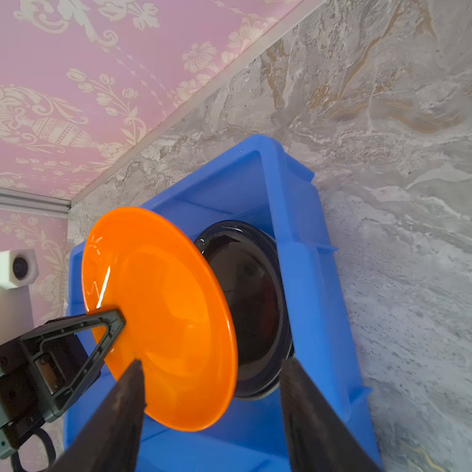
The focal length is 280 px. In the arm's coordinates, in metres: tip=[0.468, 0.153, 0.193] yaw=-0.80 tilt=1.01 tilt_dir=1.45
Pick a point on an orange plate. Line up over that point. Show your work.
Orange plate: pixel (146, 272)
Spot straight below the gripper: (318, 348)
Gap right in the image ≈ -0.113 m
Gap up in the image ≈ 0.040 m
Image right, in the arm's axes = (cos(yaw), sin(yaw)) = (cos(-0.80), sin(-0.80)) = (0.697, -0.717)
Image up, in the arm's axes = (-sin(yaw), cos(yaw)) = (0.717, 0.697)
Move = gap right × image right + gap up × image up = -0.113 × (0.697, -0.717) + 0.040 × (0.717, 0.697) = (-0.050, 0.109) m
New position = tip + move = (0.468, 0.153) + (-0.050, 0.109) = (0.418, 0.262) m
Distance to move = √((-0.050)² + 0.109²) = 0.120 m
Lined up before the move (within 0.02 m)? 0.120 ≥ 0.02, so no
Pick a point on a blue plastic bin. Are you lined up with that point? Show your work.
Blue plastic bin: pixel (235, 186)
Spot straight below the gripper: (318, 348)
Gap right in the image ≈ -0.079 m
Gap up in the image ≈ 0.113 m
Image right, in the arm's axes = (cos(yaw), sin(yaw)) = (cos(-0.80), sin(-0.80)) = (0.697, -0.717)
Image up, in the arm's axes = (-sin(yaw), cos(yaw)) = (0.717, 0.697)
Move = gap right × image right + gap up × image up = -0.079 × (0.697, -0.717) + 0.113 × (0.717, 0.697) = (0.026, 0.135) m
New position = tip + move = (0.468, 0.153) + (0.026, 0.135) = (0.494, 0.288) m
Distance to move = √(0.026² + 0.135²) = 0.137 m
Lined up (within 0.02 m)? 0.137 ≥ 0.02, so no
